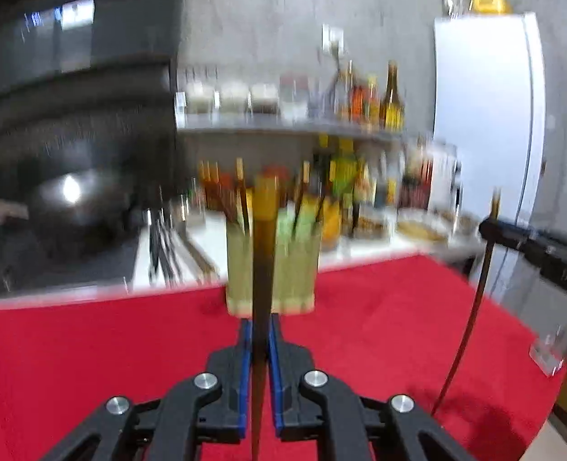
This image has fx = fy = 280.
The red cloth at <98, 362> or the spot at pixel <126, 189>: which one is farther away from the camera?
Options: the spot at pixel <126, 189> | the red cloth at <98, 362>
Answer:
the spot at pixel <126, 189>
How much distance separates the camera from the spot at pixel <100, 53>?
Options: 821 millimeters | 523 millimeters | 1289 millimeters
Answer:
523 millimeters
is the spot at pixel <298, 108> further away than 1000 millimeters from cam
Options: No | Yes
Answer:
No
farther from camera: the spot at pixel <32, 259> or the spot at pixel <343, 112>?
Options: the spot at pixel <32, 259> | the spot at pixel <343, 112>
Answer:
the spot at pixel <343, 112>
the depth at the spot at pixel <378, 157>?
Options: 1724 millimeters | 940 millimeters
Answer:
940 millimeters
